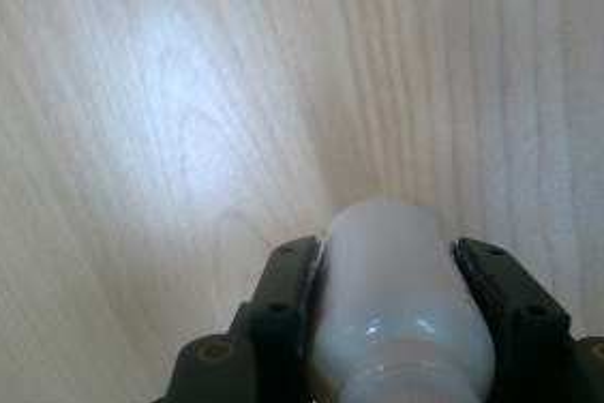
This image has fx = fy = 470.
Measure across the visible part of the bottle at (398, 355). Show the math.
Physical span ≈ 3.1 cm
Opposite edges: (307, 355), (493, 355)
Span in pixels = 493 − 307 = 186 px
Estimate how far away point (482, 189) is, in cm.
13.6
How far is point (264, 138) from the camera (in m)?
0.128
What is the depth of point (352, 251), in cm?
8.9
